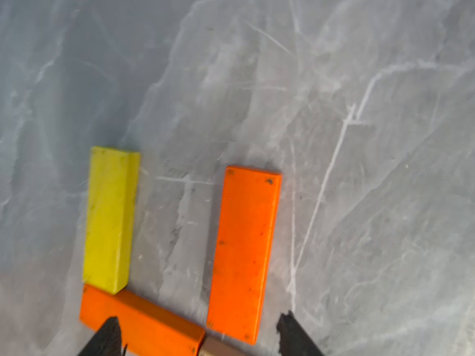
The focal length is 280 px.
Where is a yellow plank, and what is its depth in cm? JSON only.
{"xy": [112, 164], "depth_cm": 17.8}
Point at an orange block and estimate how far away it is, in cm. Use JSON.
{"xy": [252, 188], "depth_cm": 14.6}
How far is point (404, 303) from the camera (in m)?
0.138
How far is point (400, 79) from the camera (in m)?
0.130
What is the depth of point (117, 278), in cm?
18.6
